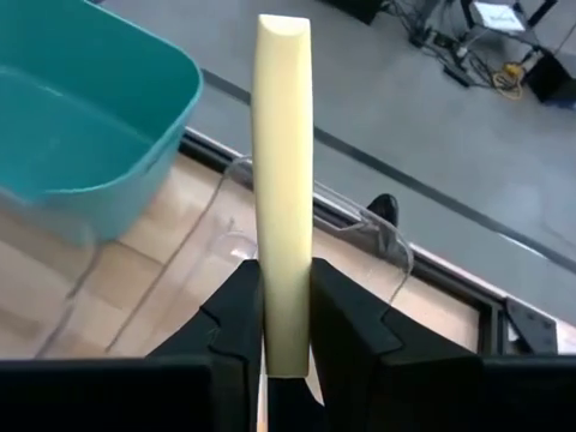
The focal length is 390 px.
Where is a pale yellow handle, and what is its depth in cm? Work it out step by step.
Position in the image: (282, 101)
Edges: (256, 196), (311, 196)
Apparent size = 311 - 256 = 55 px
Real size ≈ 1.3 cm
Depth = focal length × real size / apparent size = 390 × 1.3 / 55 = 9.2 cm
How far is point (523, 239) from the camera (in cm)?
187.3
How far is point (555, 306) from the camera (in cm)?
169.8
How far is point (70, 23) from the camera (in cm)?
39.5
